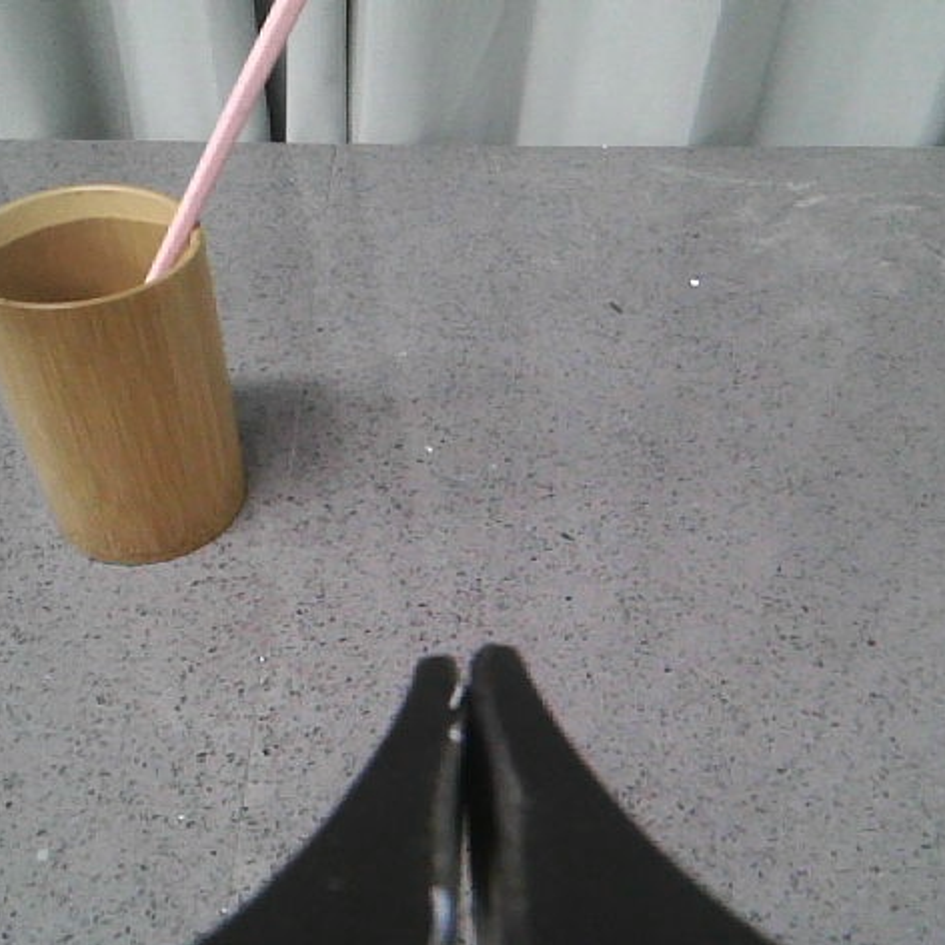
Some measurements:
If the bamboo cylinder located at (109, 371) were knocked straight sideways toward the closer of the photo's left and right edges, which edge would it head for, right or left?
left

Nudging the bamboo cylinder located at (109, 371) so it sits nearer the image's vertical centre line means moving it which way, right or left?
right

